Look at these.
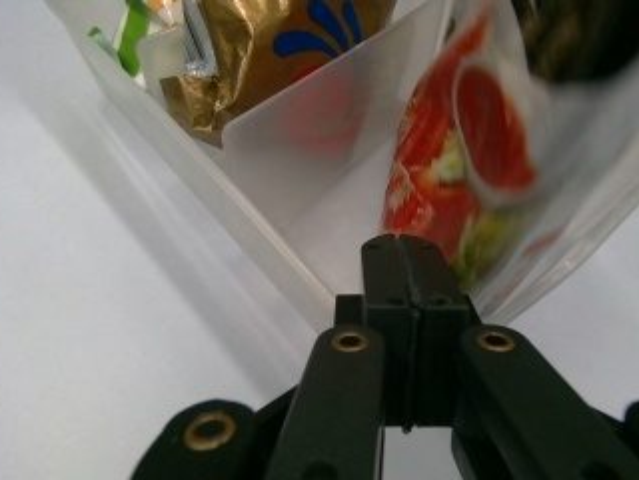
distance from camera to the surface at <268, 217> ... 17 centimeters
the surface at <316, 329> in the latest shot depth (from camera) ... 15 centimeters
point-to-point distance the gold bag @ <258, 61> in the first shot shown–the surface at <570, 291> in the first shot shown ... 15 centimeters
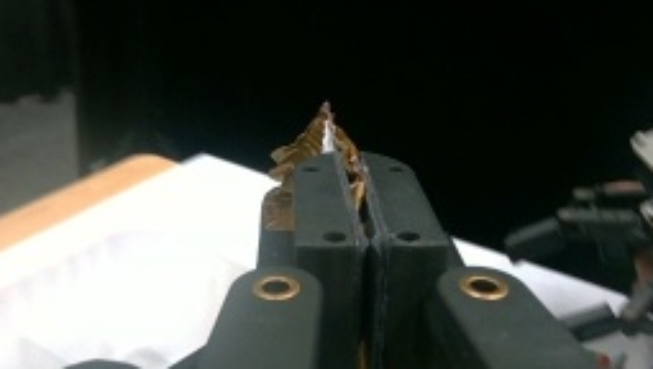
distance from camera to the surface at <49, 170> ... 195 centimeters
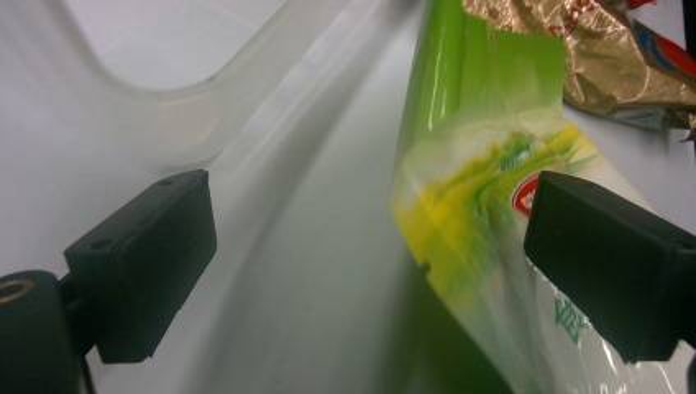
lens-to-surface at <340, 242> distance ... 13 centimeters
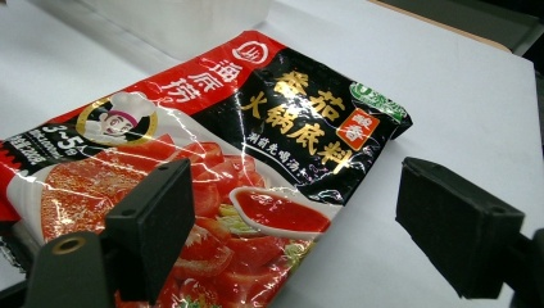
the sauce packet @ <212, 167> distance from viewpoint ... 14 centimeters
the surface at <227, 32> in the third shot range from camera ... 16 centimeters
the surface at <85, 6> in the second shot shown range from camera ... 134 centimeters
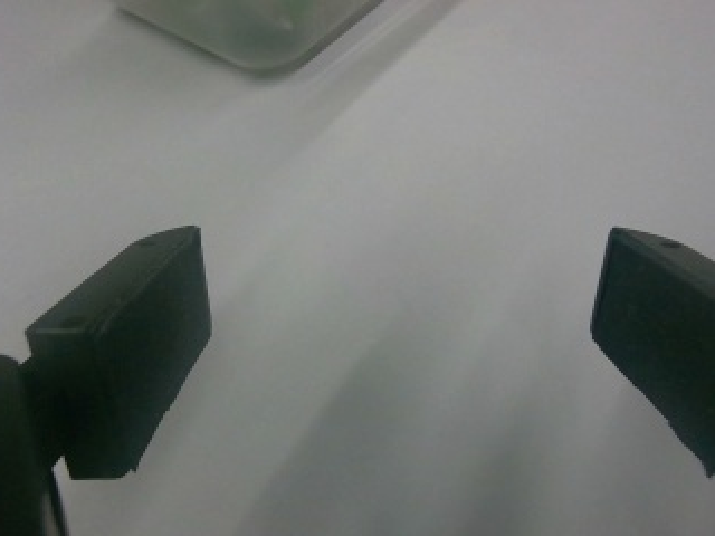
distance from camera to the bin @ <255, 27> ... 19 centimeters
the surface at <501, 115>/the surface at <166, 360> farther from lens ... the surface at <501, 115>
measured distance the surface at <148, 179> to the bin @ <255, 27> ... 7 centimeters
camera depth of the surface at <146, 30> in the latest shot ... 24 centimeters
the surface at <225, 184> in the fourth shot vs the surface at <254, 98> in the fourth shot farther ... the surface at <254, 98> in the fourth shot
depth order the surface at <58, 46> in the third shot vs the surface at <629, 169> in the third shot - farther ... the surface at <629, 169> in the third shot
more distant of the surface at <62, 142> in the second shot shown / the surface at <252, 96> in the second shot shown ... the surface at <62, 142> in the second shot shown
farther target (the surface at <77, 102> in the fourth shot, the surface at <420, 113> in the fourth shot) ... the surface at <420, 113> in the fourth shot
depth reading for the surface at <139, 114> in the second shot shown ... 145 centimeters
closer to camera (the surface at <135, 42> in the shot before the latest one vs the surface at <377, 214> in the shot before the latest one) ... the surface at <377, 214> in the shot before the latest one
